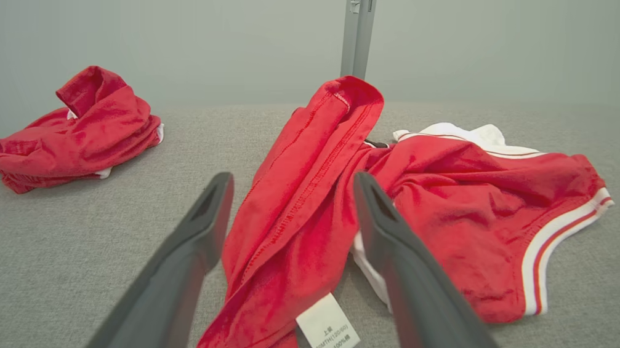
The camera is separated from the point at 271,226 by 20.4 centimetres.
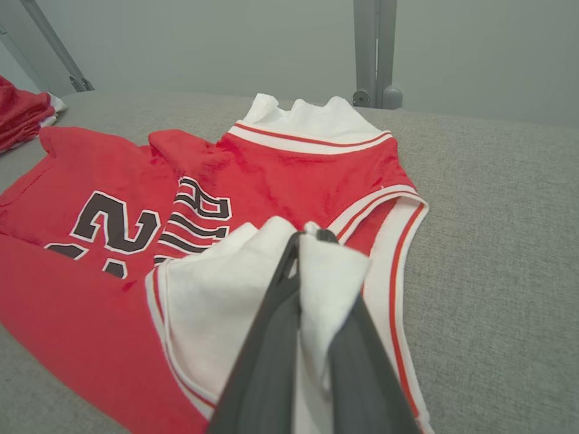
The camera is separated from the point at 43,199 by 29.6 centimetres.
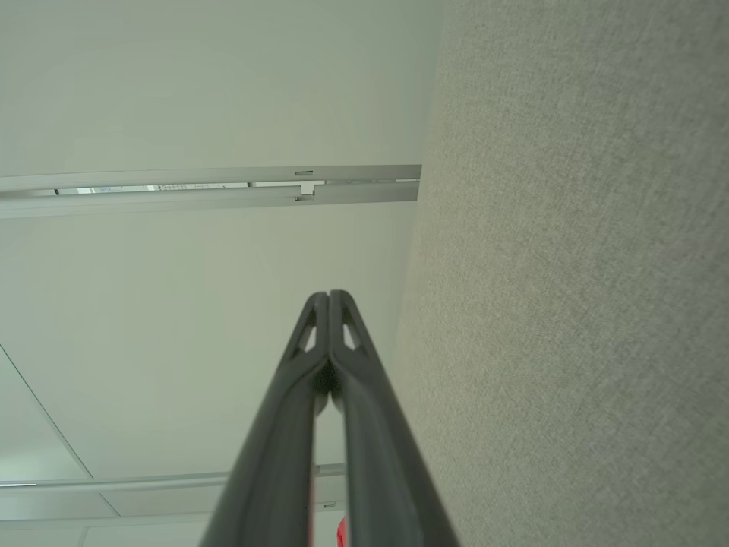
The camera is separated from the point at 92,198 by 56.8 centimetres.
